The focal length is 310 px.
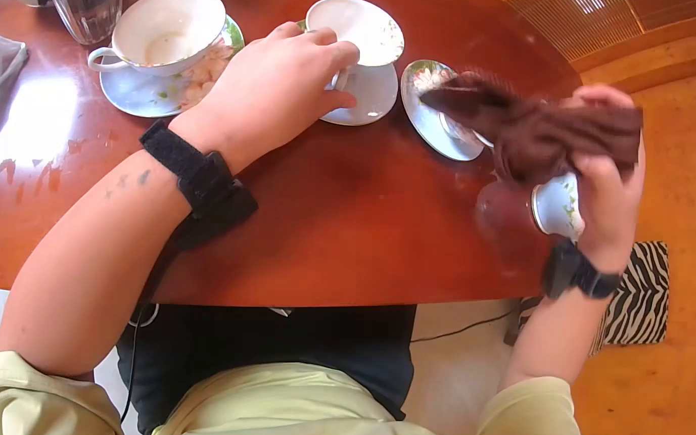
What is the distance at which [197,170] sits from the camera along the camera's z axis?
0.178 metres

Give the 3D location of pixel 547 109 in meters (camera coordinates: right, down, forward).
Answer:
(0.146, -0.086, 0.187)

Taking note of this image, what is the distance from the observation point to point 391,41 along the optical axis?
301 mm

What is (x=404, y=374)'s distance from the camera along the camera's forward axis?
1.720 ft

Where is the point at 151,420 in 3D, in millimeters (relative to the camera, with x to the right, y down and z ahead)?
(-272, 259, 288)

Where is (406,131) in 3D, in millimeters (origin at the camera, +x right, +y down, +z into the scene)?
(72, -110, 378)

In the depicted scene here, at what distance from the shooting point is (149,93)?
0.236m

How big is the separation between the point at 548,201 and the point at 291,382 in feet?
1.534

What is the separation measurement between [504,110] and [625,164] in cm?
10.8

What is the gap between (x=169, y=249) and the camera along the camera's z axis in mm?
245

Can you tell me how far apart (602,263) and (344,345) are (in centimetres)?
38.9

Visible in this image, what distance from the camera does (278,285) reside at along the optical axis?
268 mm

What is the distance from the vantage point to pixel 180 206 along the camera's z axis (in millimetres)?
180

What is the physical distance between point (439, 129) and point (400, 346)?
0.396 m

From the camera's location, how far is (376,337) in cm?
51.5

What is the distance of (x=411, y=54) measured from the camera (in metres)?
0.423

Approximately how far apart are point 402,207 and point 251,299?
185mm
